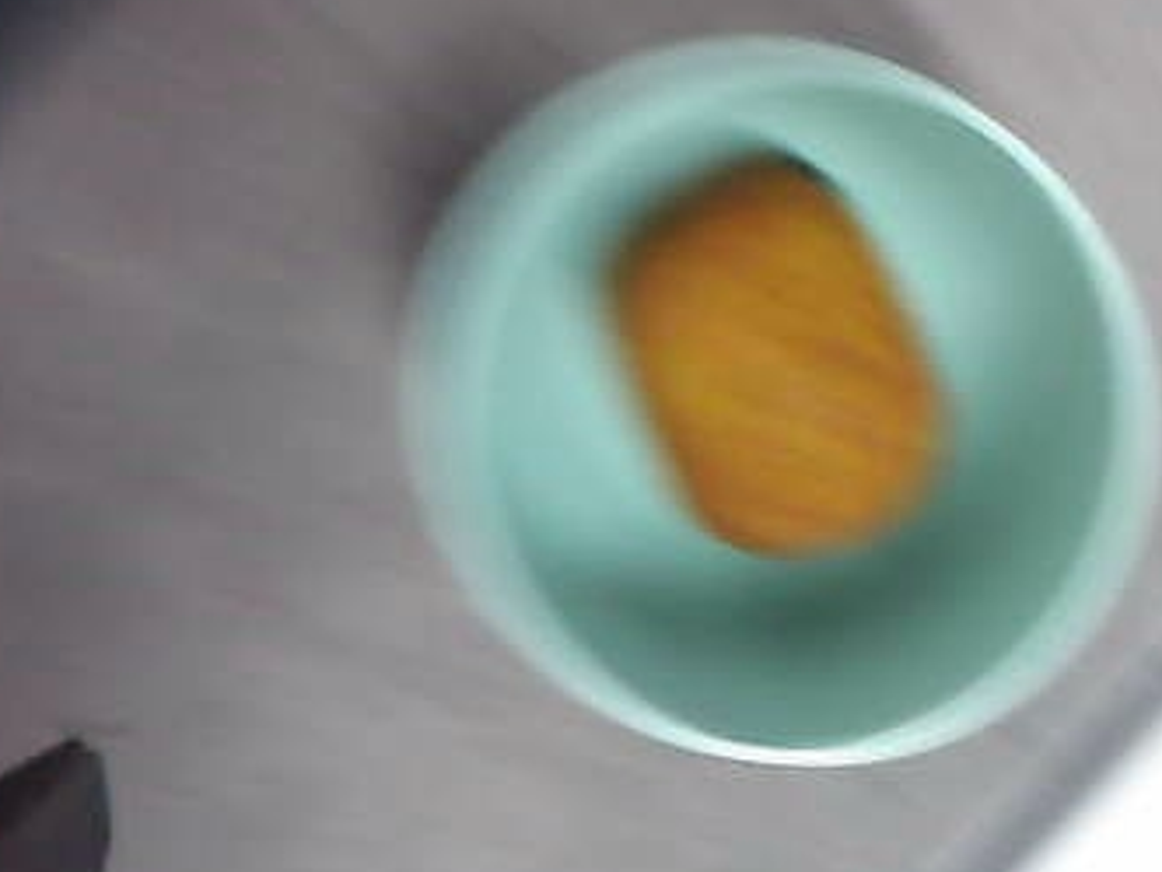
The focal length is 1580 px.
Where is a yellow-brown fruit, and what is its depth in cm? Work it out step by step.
Position in the image: (778, 358)
Opposite edges: (693, 189), (858, 545)
Size in pixels = √((858 - 693)² + (545 - 189)²) = 392 px
Actual size ≈ 7.3 cm
Depth = focal length · actual size / size in pixels = 1580 · 7.3 / 392 = 29.4 cm
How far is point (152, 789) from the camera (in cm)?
33.4
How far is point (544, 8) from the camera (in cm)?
31.9
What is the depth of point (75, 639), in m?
0.33
